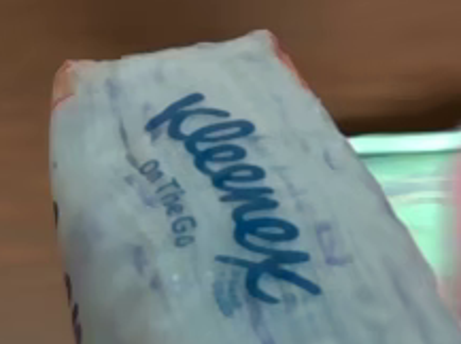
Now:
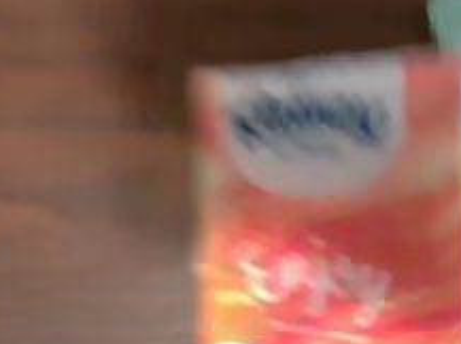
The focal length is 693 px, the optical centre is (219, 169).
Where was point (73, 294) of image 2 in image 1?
[63, 296]
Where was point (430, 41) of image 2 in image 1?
hidden
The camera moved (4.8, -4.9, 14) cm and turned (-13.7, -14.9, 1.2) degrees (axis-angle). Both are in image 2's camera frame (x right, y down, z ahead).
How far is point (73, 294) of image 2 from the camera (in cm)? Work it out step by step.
Match in image 1: (63, 296)
Lens distortion: small
With the camera's turn undone = (63, 296) rotated by (13.7, 14.9, -1.2) degrees = (248, 128)
Shift in x = 248 − 73 = 175 px
Pixels from centre = 248 − 219 = 29 px
Depth = (focal length × move right − pixels from centre × move ahead) / shift = (693 × 4.8 − 29 × 14) / 175 = (3326.4 − 406) / 175 = 2920.4 / 175 = 16.7 cm
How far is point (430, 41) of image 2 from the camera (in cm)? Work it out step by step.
Match in image 1: hidden, so can't triangulate
Depth ≈ 15.6 cm
